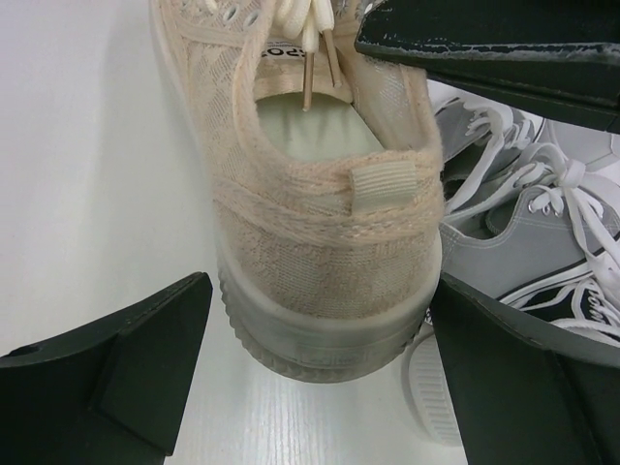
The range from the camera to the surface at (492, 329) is 9 centimetres.
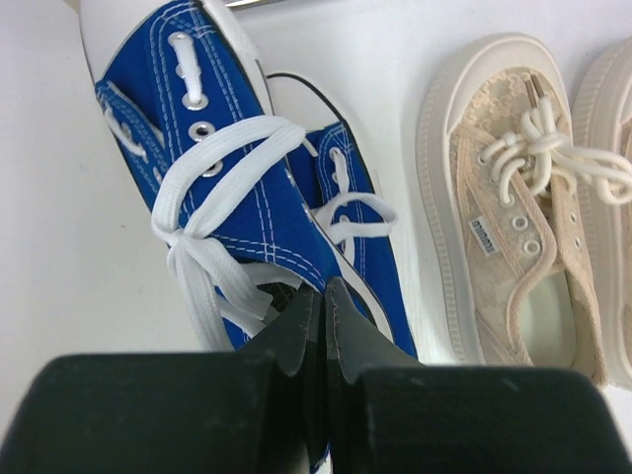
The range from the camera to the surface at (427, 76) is 30 centimetres.
